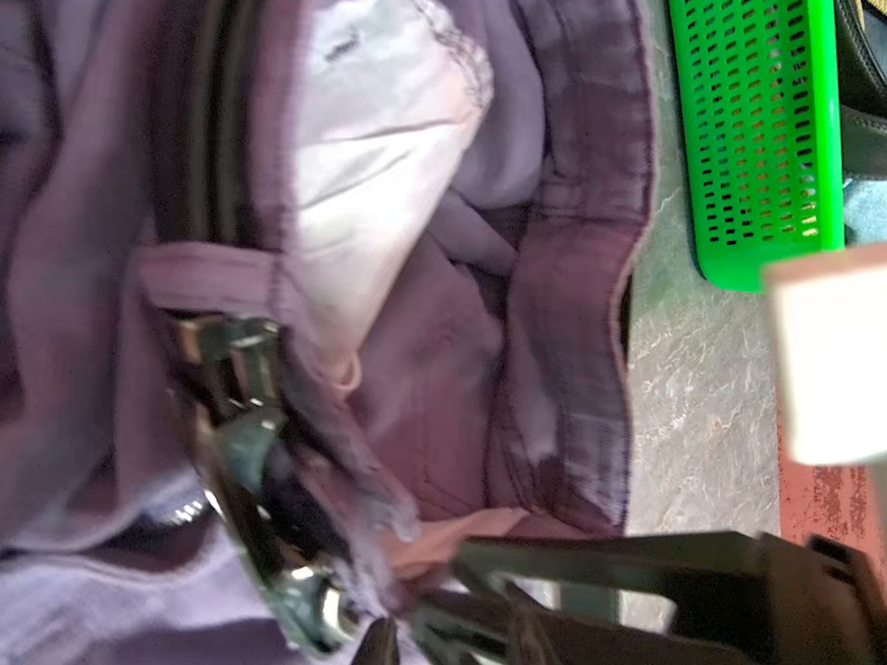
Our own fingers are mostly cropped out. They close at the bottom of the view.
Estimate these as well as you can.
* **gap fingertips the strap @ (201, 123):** 11 centimetres
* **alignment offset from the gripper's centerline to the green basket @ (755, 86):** right: 18 centimetres, up: 10 centimetres
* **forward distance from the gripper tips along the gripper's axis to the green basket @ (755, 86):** 27 centimetres
